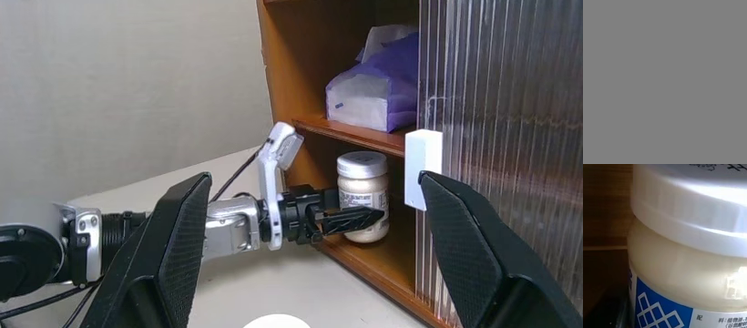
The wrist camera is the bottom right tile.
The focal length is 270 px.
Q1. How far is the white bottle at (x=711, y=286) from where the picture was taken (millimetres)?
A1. The white bottle at (x=711, y=286) sits about 67 mm away.

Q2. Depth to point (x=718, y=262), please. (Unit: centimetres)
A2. Close to 6.5 cm.

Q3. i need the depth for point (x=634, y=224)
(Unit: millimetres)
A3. Depth: 79 mm.

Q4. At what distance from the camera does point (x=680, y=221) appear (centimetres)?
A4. Somewhere near 6.2 cm.

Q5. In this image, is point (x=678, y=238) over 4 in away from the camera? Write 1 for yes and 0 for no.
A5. 0

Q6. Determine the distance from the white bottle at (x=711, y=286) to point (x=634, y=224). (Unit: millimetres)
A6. ~29 mm

